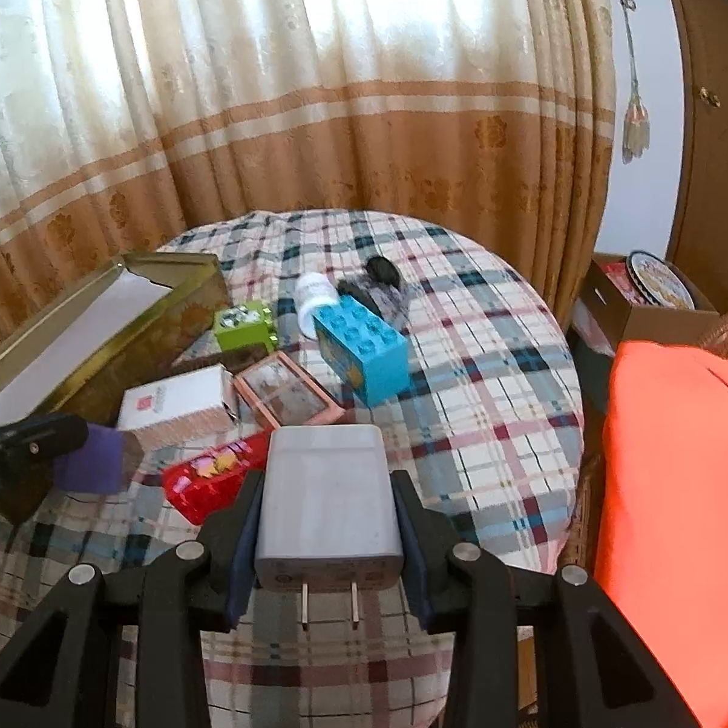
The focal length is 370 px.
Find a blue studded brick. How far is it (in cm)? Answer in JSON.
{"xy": [359, 345], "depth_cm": 20.6}
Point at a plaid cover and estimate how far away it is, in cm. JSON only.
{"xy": [487, 426], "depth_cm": 18.8}
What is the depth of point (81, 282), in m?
0.37
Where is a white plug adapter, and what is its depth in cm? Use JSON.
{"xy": [328, 522], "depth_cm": 9.4}
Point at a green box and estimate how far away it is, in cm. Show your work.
Location: (238, 325)
Opposite edges: (216, 338), (273, 323)
Size in the image = √((273 − 216)² + (338 − 323)²) = 59 px
True size ≈ 4.3 cm
Depth = focal length × true size ÷ size in the image = 370 × 4.3 ÷ 59 = 27.0 cm
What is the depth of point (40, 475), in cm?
19.8
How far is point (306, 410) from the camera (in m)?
0.21
